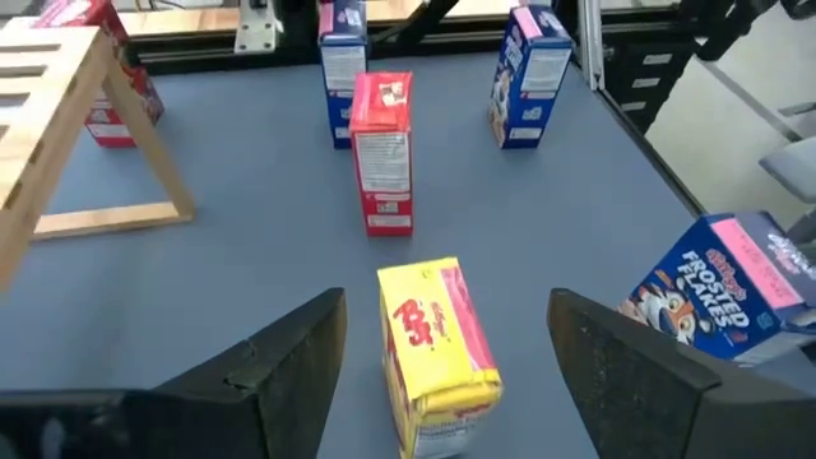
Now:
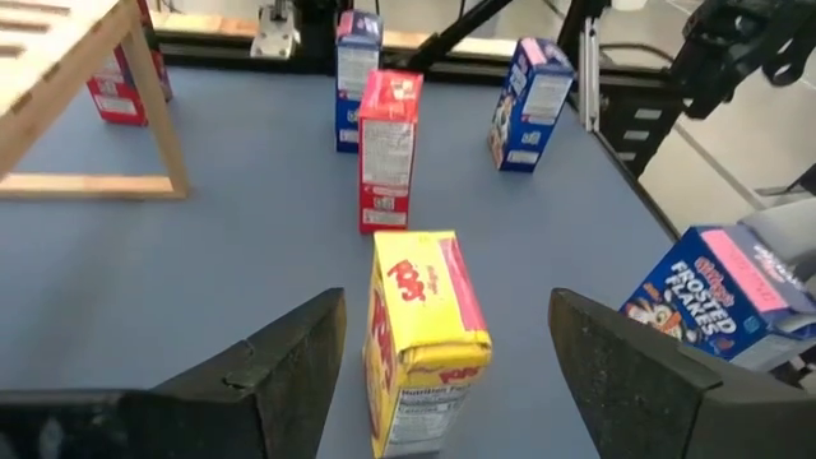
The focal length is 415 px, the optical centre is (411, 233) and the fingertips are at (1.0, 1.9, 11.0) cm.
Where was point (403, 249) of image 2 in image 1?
[407, 286]
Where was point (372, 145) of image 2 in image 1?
[368, 157]
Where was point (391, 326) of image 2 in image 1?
[402, 372]
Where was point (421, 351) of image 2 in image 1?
[433, 396]
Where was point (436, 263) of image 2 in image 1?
[441, 298]
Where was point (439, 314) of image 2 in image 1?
[447, 357]
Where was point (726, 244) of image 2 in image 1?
[738, 234]
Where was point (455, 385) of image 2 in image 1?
[470, 417]
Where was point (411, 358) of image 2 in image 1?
[424, 405]
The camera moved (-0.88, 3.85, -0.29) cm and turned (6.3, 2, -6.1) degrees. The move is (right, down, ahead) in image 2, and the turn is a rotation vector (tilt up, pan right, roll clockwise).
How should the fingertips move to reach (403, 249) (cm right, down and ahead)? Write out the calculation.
Match in image 1: (407, 286)
Lens distortion: small
Corrected for the turn = (407, 286) rotated by (-6.3, -2, 6.1) degrees = (384, 332)
Disparity in y = 332 - 249 = 83 px
Pixels from centre = 332 - 233 = 99 px
Depth = (focal length * move down - pixels from centre * move ahead) / disparity = (415 * 3.85 - 99 * (-0.29)) / 83 = (1597.75 - (-28.71)) / 83 = 1626.46 / 83 = 19.6 cm
Right of the camera = (x - centre x) * depth / focal length = (403 - 411) * 19.6 / 415 = -0.4 cm
Down from the camera = (y - centre y) * depth / focal length = (249 - 233) * 19.6 / 415 = 0.8 cm
From the fingertips = (right, down, depth) - fingertips = (-0.4, 0.8, 19.6) - (1.0, 1.9, 11.0) = (-1.4, -1.1, 8.6) cm
Between the fingers? no
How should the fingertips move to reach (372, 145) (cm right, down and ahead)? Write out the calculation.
Match in image 1: (368, 157)
Lens distortion: small
Corrected for the turn = (368, 157) rotated by (-6.3, -2, 6.1) degrees = (360, 198)
Disparity in y = 198 - 145 = 53 px
Pixels from centre = 198 - 233 = -35 px
Depth = (focal length * move down - pixels from centre * move ahead) / disparity = (415 * 3.85 - (-35) * (-0.29)) / 53 = (1597.75 - 10.15) / 53 = 1587.6 / 53 = 30.0 cm
Right of the camera = (x - centre x) * depth / focal length = (372 - 411) * 30.0 / 415 = -2.8 cm
Down from the camera = (y - centre y) * depth / focal length = (145 - 233) * 30.0 / 415 = -6.4 cm
From the fingertips = (right, down, depth) - fingertips = (-2.8, -6.4, 30.0) - (1.0, 1.9, 11.0) = (-3.8, -8.3, 19.0) cm
Between the fingers? no
